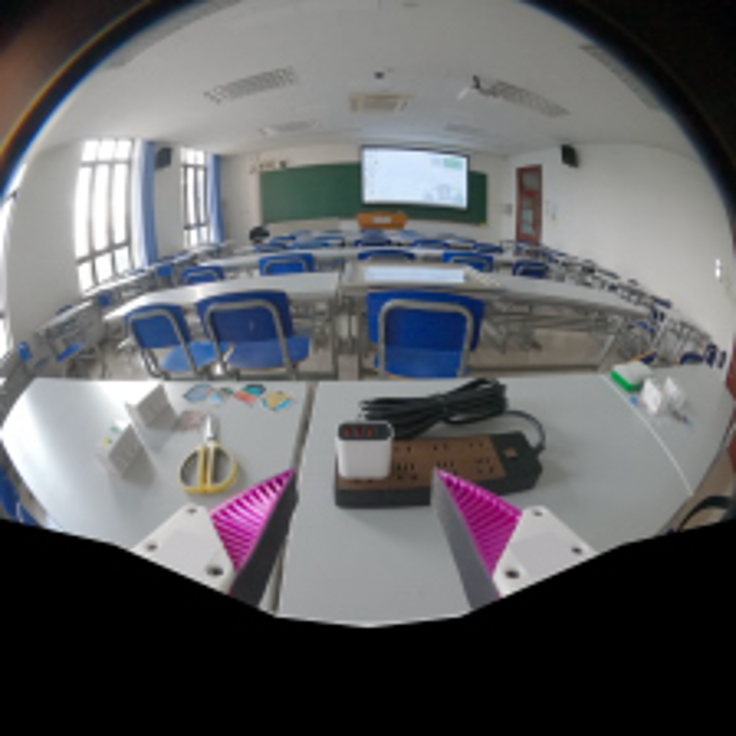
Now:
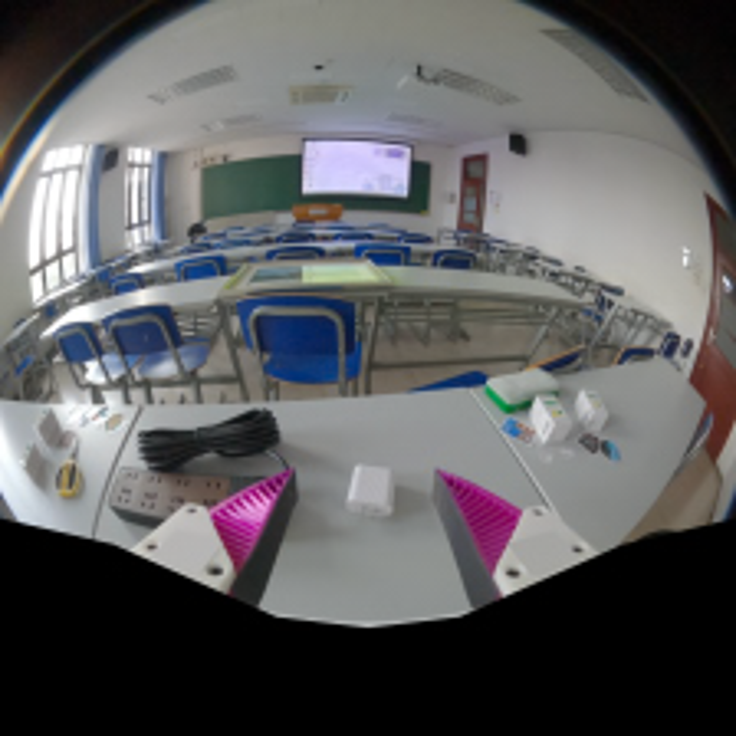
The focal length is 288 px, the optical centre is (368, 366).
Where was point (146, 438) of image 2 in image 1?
[378, 406]
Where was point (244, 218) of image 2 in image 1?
[307, 224]
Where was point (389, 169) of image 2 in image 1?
[447, 179]
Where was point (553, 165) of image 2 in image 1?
[603, 178]
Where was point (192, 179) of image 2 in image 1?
[249, 183]
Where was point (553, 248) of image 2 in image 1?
[608, 261]
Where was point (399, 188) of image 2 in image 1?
[458, 199]
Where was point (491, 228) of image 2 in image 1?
[549, 240]
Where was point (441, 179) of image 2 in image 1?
[498, 190]
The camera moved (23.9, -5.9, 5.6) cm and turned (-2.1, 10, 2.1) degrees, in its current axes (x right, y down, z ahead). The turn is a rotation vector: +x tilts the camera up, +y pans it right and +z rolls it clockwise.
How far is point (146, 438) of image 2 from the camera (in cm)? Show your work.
In image 1: (378, 406)
Lens distortion: too large to triangulate
Depth ≈ 27.6 cm
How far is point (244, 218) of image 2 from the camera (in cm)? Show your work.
In image 1: (307, 224)
Lens distortion: too large to triangulate
Depth ≈ 545.7 cm
